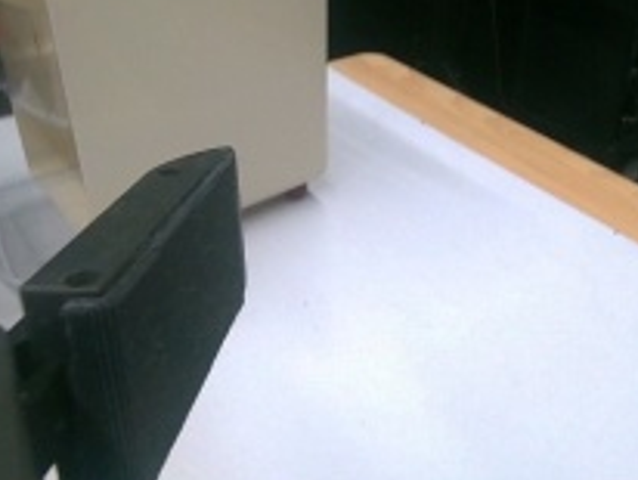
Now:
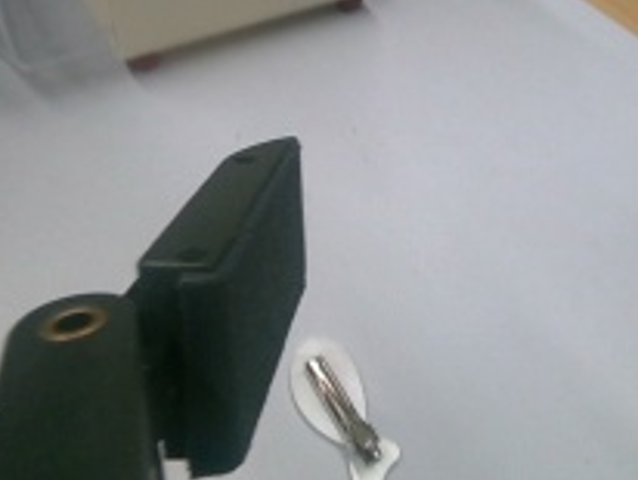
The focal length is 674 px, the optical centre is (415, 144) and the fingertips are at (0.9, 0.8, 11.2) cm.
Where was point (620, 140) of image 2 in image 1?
[536, 284]
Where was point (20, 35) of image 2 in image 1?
[11, 252]
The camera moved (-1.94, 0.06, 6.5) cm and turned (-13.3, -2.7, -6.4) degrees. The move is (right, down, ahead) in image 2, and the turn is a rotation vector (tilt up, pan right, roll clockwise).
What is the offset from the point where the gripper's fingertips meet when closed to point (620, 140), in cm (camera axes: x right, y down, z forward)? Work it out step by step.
Match in image 1: (536, 284)
Lens distortion: small
With the camera's turn undone = (536, 284) rotated by (13.3, 2.7, 6.4) degrees = (558, 141)
Disparity in x = 558 - 620 = -62 px
Pixels from centre = 558 - 415 = 143 px
Depth = (focal length * move right - pixels from centre * move ahead) / disparity = (674 * (-1.94) - 143 * 6.5) / (-62) = (-1307.56 - 929.5) / (-62) = -2237.06 / (-62) = 36.1 cm
Right of the camera = (x - centre x) * depth / focal length = (620 - 415) * 36.1 / 674 = 11.0 cm
Down from the camera = (y - centre y) * depth / focal length = (140 - 144) * 36.1 / 674 = -0.2 cm
From the fingertips = (right, down, depth) - fingertips = (11.0, -0.2, 36.1) - (0.9, 0.8, 11.2) = (10.1, -1.0, 24.9) cm
Between the fingers? no
